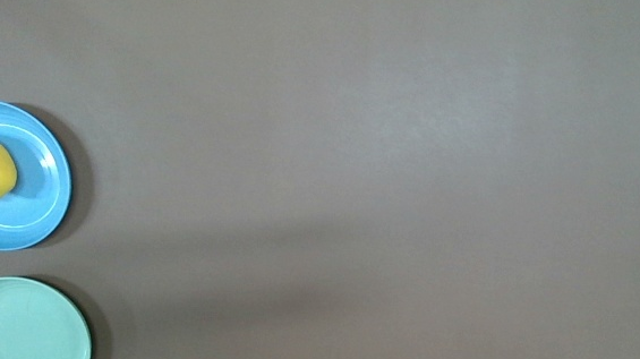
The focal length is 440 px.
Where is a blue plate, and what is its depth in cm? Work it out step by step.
Pixel: (34, 207)
Endpoints: (35, 118), (35, 242)
Span in pixels = 242 - 118 = 124 px
Real span ≈ 16.6 cm
Depth = focal length * real span / span in pixels = 440 * 16.6 / 124 = 58.9 cm
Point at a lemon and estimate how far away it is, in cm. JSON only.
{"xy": [8, 173], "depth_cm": 57.3}
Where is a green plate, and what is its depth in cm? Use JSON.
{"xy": [43, 328], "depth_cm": 62.5}
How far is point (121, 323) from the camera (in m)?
0.640
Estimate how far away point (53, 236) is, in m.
0.615
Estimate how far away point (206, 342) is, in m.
0.646
